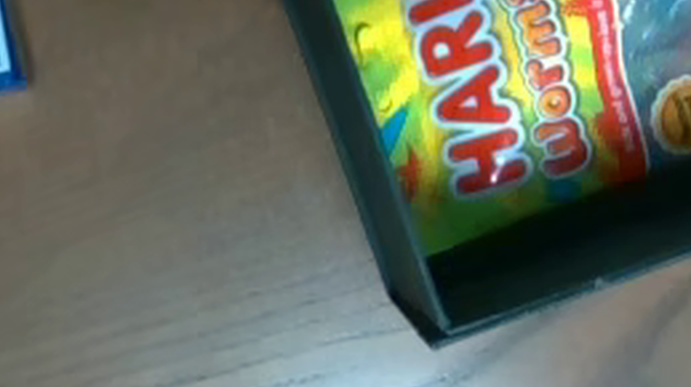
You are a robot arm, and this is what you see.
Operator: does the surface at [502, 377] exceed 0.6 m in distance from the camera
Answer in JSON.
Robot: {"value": false}
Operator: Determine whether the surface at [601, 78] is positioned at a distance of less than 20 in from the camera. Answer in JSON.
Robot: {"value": true}
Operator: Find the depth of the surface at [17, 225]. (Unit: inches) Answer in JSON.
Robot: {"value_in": 12.0}
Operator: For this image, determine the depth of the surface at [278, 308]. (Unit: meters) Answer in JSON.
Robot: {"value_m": 0.314}
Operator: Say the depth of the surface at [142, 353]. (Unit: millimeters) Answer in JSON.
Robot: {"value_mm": 310}
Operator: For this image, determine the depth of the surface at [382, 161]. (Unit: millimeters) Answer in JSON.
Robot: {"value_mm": 238}
